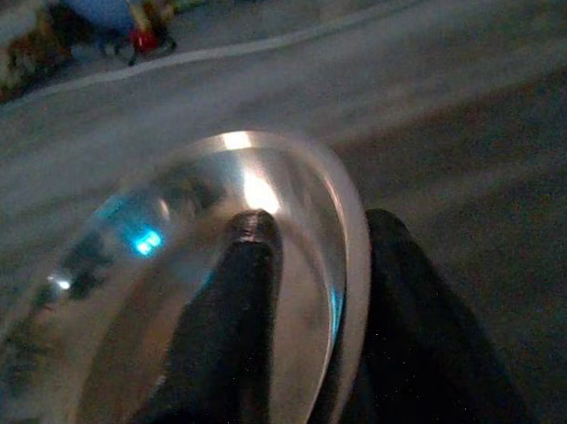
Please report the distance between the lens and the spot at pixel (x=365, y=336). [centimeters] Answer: About 7.0 centimeters.
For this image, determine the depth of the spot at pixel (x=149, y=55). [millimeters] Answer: Around 295 millimeters.
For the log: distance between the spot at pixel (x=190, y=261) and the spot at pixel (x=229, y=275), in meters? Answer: Straight line: 0.106 meters.
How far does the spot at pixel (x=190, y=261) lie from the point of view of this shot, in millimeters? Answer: Maybe 170 millimeters.
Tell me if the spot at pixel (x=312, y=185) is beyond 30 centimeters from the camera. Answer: No
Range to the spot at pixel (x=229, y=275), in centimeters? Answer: About 6.9 centimeters from the camera.
